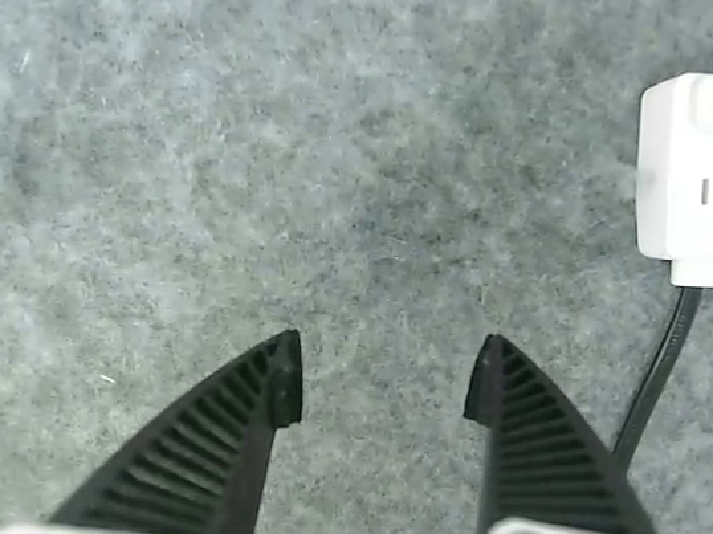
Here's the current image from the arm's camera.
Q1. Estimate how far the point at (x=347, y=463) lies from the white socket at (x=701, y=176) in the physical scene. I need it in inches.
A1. 5 inches

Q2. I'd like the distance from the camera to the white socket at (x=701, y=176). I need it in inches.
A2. 6 inches

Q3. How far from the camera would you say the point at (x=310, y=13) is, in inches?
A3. 7 inches

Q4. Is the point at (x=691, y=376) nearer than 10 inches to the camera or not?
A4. yes

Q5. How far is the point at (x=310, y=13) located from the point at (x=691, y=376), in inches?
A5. 6 inches

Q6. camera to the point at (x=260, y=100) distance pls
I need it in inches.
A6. 7 inches

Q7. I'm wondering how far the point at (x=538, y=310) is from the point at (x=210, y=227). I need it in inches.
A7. 4 inches

